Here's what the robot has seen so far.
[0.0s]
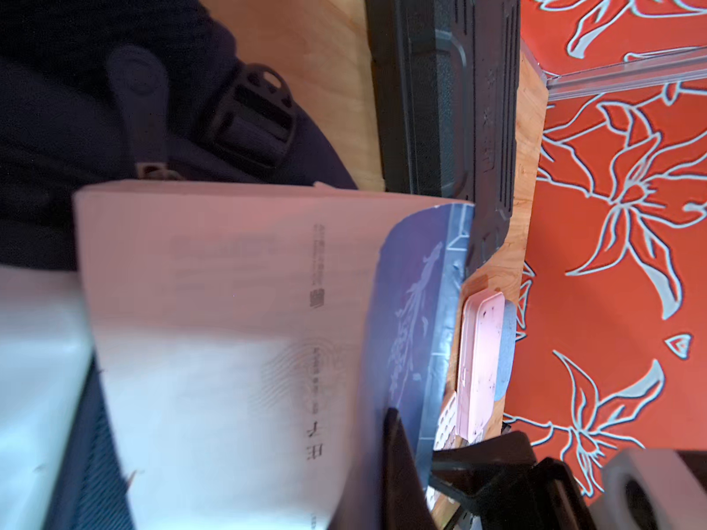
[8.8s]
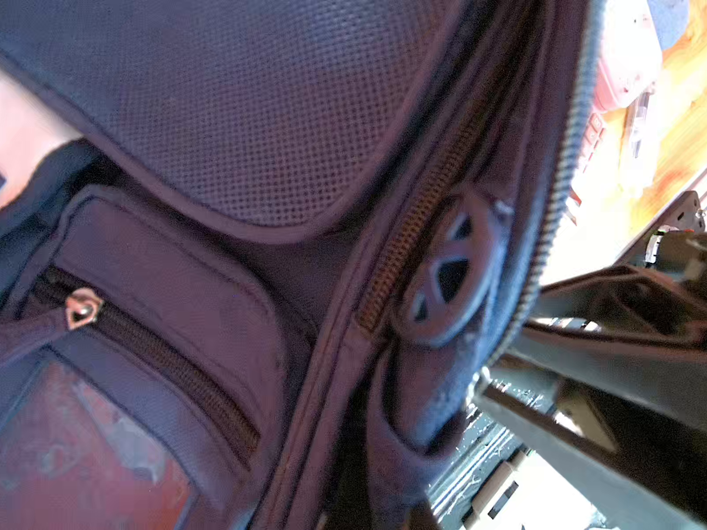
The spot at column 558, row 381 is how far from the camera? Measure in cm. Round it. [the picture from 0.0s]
63 centimeters.
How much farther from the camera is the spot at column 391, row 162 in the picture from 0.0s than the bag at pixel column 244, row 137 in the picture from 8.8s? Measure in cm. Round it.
16 centimeters.
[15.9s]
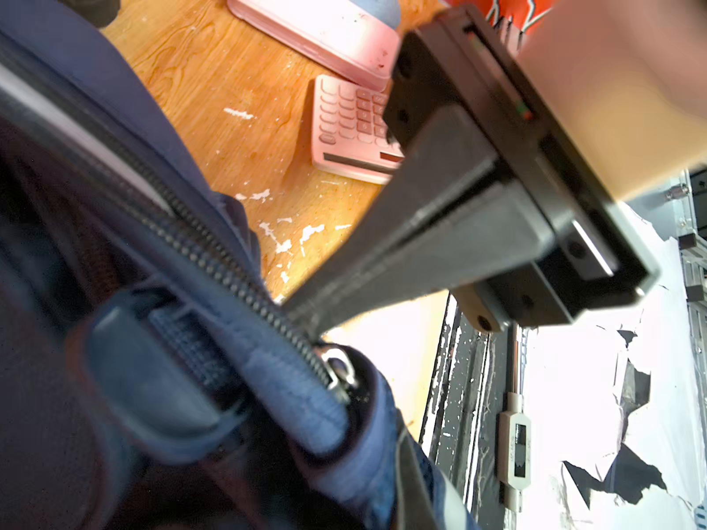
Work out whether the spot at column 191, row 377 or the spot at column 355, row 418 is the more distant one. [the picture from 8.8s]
The spot at column 191, row 377.
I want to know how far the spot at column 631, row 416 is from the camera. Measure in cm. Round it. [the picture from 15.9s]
40 centimeters.
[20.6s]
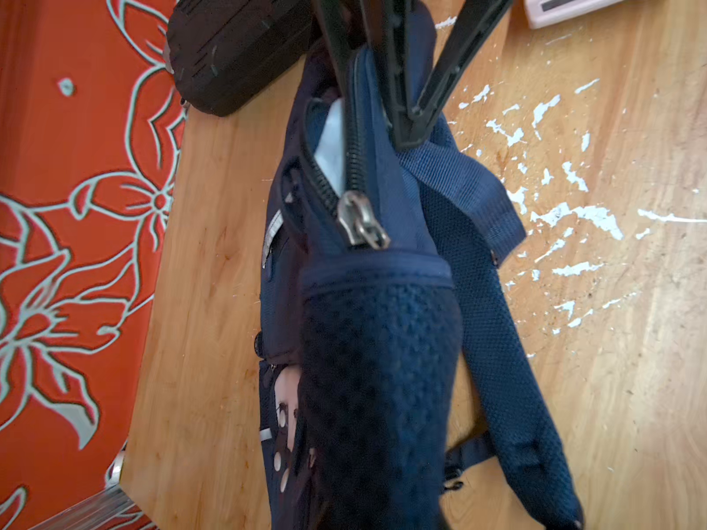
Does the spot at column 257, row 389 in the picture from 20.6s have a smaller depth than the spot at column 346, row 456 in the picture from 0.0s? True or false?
False.
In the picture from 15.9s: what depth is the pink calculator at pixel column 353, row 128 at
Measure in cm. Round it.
34 centimeters.
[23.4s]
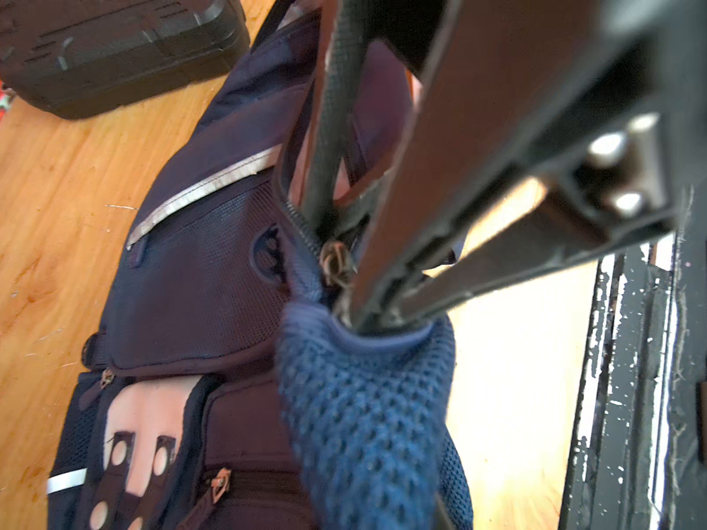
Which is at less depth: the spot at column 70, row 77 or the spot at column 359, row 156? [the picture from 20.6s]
The spot at column 359, row 156.
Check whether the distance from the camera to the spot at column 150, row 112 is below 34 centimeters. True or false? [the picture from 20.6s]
False.
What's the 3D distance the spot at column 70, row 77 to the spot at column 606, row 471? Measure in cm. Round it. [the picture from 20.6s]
73 centimeters.
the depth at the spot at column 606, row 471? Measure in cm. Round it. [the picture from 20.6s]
23 centimeters.
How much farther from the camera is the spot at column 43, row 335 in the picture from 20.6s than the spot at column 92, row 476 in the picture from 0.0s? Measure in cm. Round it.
36 centimeters.
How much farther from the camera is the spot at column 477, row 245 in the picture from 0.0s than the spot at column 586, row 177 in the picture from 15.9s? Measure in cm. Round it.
18 centimeters.
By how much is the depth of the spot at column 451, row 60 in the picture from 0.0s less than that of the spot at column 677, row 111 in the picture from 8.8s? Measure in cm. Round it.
16 centimeters.
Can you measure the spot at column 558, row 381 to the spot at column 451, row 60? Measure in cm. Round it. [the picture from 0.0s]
70 centimeters.
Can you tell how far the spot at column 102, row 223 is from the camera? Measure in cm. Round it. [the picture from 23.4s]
36 centimeters.
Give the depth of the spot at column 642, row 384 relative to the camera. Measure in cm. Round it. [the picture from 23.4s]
24 centimeters.
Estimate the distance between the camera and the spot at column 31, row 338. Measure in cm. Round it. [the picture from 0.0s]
9 centimeters.
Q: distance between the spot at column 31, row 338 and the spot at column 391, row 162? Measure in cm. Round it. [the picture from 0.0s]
21 centimeters.
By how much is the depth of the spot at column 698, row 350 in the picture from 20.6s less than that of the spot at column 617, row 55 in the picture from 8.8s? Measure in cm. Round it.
7 centimeters.
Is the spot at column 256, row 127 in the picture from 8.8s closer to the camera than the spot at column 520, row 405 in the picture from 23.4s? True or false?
True.
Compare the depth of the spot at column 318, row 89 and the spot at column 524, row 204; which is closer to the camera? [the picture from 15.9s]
The spot at column 524, row 204.
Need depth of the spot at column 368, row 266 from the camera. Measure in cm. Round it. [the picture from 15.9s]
8 centimeters.
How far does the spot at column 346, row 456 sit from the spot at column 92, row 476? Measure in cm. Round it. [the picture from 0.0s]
9 centimeters.
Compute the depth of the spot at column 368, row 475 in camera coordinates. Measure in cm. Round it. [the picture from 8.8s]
6 centimeters.
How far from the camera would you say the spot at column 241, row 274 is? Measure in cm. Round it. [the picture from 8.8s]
10 centimeters.
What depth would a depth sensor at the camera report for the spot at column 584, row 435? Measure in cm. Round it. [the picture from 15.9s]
37 centimeters.
